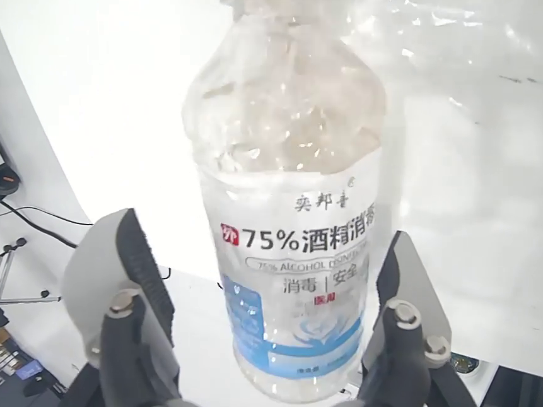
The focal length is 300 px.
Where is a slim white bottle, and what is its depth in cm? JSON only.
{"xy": [282, 116], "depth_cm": 7.3}
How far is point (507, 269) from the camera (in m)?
0.127
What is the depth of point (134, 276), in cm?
9.6
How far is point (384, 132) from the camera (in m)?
0.119
